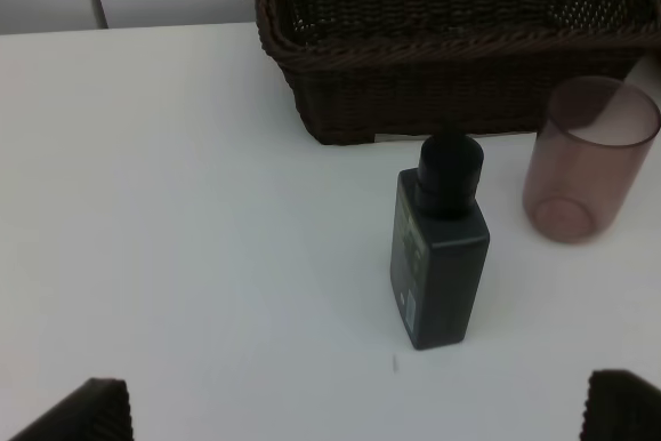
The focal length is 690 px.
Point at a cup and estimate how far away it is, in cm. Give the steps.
Position in the image: (589, 160)
Edges: (561, 242), (616, 79)
Size in the image = √((616 − 561)² + (242 − 79)²) = 172 px
Physical size ≈ 11.2 cm
Distance from the camera = focal length × physical size ÷ size in the image = 690 × 11.2 ÷ 172 = 44.9 cm
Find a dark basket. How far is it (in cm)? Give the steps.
Position in the image: (458, 87)
Edges: (262, 47), (655, 47)
Size in the image = 655 − 262 = 393 px
Physical size ≈ 26.8 cm
Distance from the camera = focal length × physical size ÷ size in the image = 690 × 26.8 ÷ 393 = 47.1 cm
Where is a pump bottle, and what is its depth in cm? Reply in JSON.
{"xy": [438, 253], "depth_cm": 35.7}
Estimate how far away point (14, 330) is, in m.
0.443
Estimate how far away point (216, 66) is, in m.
0.625
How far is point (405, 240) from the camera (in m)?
0.398
